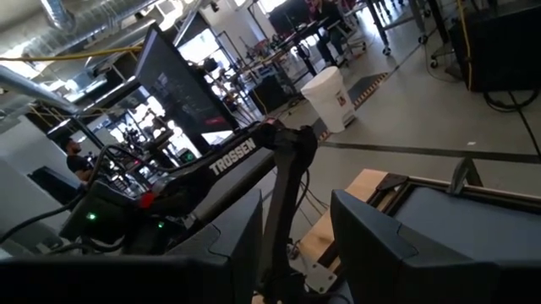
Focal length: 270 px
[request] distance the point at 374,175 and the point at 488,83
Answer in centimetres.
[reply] 190.2 centimetres
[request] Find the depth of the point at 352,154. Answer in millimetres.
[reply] 2487 millimetres
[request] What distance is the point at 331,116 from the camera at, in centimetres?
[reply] 289.3 centimetres
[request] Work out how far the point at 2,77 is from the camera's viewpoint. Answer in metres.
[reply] 2.831 metres
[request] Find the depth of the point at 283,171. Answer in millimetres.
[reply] 519 millimetres
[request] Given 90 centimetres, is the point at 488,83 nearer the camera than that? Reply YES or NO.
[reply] NO
